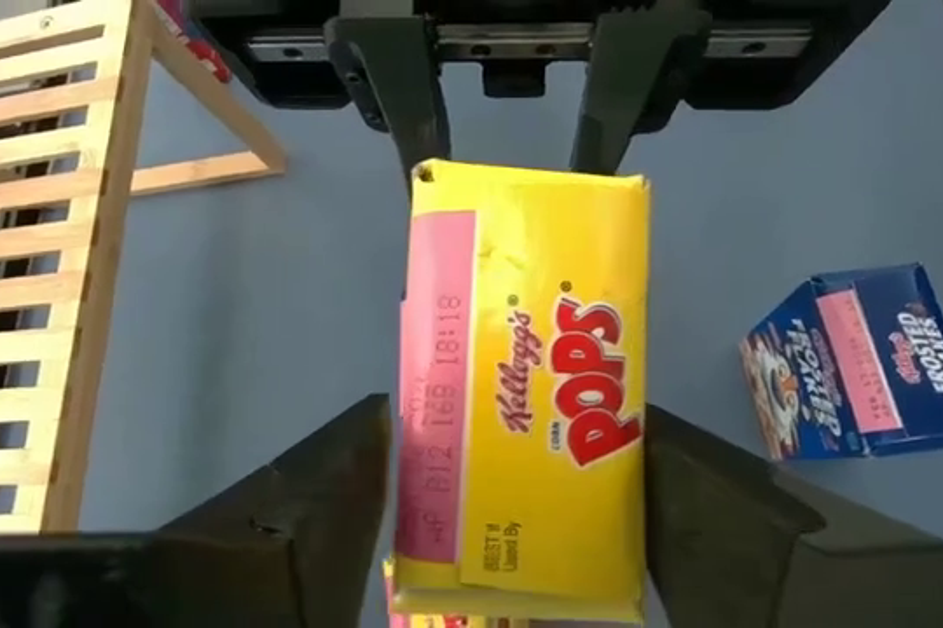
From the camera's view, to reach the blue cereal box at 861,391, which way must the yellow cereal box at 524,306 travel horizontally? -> Right
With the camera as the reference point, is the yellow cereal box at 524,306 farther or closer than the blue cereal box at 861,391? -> Closer
